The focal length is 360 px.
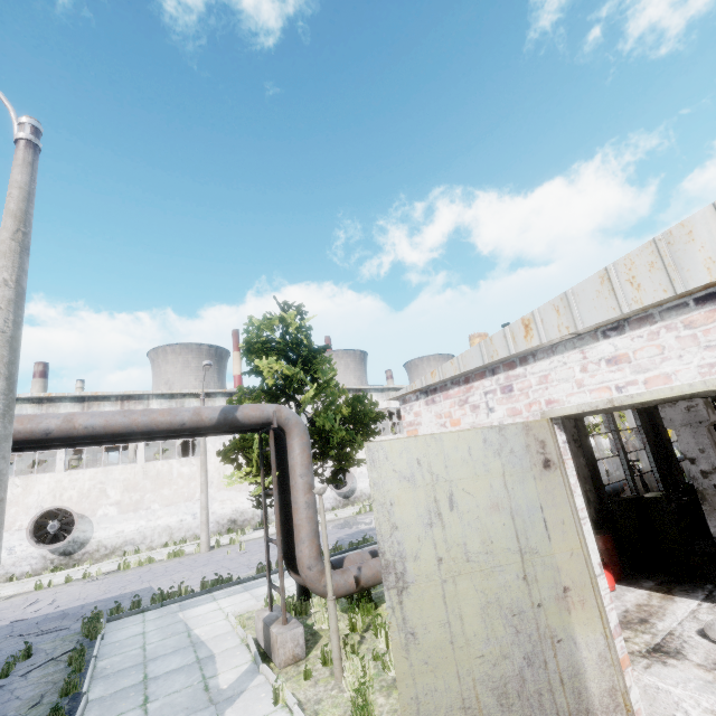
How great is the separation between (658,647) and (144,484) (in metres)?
25.5

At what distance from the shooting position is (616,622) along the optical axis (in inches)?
186

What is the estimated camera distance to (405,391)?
25.7ft

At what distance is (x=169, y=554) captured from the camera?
1927 centimetres

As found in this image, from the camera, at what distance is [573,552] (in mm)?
4746

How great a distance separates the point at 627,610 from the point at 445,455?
20.4 feet

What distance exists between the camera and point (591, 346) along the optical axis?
190 inches

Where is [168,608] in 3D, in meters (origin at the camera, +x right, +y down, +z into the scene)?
(-6.13, 8.09, 11.58)

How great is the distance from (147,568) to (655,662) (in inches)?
791

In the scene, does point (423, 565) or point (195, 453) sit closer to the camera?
point (423, 565)

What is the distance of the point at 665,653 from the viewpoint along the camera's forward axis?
5781mm

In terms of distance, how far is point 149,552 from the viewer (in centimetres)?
2152

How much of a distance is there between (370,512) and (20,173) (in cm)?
2504

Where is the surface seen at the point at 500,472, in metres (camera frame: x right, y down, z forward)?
(1.95, 1.57, 4.89)

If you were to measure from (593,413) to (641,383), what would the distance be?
21.5 feet

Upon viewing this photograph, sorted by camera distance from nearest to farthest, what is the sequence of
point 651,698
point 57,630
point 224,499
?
1. point 651,698
2. point 57,630
3. point 224,499

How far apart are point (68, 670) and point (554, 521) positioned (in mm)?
11173

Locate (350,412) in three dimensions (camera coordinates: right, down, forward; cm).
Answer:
(-23, 174, 1148)

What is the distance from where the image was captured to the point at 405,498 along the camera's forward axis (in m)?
4.58

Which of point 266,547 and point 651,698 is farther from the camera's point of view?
point 266,547

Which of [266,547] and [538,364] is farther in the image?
[266,547]

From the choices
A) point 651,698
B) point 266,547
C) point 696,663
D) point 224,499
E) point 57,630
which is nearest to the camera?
point 651,698

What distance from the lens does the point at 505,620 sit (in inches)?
172
